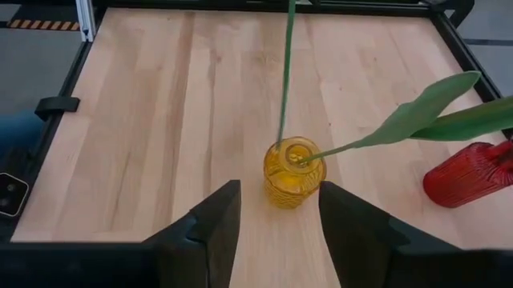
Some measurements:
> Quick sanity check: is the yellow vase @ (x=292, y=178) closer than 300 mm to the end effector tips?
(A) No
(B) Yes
B
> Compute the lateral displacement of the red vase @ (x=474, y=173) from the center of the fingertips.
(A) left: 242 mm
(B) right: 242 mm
B
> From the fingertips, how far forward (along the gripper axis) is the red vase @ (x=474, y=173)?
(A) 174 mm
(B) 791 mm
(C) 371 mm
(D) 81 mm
A
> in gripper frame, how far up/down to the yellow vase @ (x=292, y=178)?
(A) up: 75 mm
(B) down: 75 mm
B
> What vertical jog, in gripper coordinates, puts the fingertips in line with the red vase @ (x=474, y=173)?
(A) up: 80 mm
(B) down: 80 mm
B
